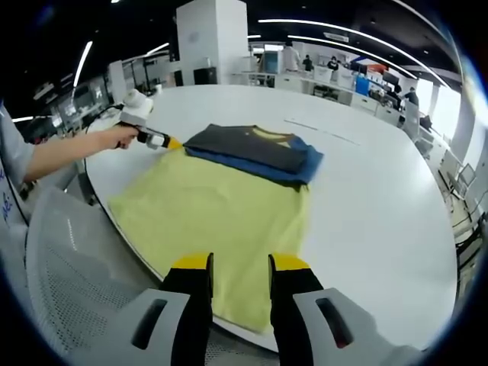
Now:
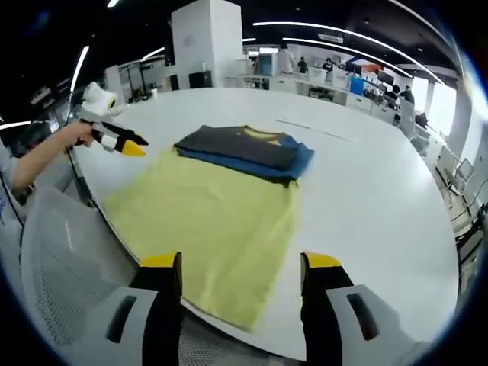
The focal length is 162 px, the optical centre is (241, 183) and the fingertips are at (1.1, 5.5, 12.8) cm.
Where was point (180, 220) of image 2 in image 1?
[189, 222]
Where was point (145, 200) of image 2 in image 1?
[152, 200]
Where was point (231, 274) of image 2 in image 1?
[244, 278]
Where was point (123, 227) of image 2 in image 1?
[129, 227]
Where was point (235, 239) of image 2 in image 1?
[247, 242]
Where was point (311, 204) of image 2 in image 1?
[321, 209]
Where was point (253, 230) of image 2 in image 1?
[265, 234]
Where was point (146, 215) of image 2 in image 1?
[154, 215]
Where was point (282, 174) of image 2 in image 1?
[293, 178]
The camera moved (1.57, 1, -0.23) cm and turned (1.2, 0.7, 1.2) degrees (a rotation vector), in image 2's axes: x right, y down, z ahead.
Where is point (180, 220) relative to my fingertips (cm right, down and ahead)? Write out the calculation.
Same point in image 1: (189, 222)
Lens distortion: small
With the camera's turn undone = (189, 222) rotated by (-1.2, -0.7, -1.2) degrees = (187, 227)
Parallax in x = 187 - 180 = 7 px, too small to triangulate
Depth: about 23.8 cm
Right of the camera: about -9.6 cm
Down from the camera: about 5.8 cm
From the fingertips = (right, down, depth) - fingertips = (-9.6, 5.8, 23.8) - (1.1, 5.5, 12.8) = (-10.7, 0.3, 11.0) cm
Would closing now pinch that exact spot? no
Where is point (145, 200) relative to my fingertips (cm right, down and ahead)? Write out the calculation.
Same point in image 1: (152, 200)
Lens distortion: too large to triangulate
Depth: about 27.2 cm
Right of the camera: about -18.5 cm
Down from the camera: about 3.2 cm
From the fingertips = (right, down, depth) - fingertips = (-18.5, 3.2, 27.2) - (1.1, 5.5, 12.8) = (-19.6, -2.3, 14.4) cm
Would closing now pinch that exact spot? no
